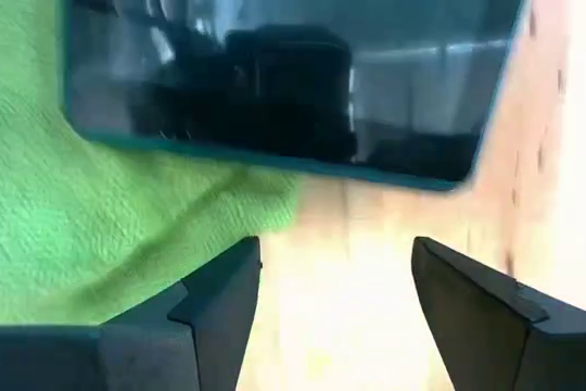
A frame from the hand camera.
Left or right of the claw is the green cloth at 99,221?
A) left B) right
A
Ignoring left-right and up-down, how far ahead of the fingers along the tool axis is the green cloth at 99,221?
1.1 cm
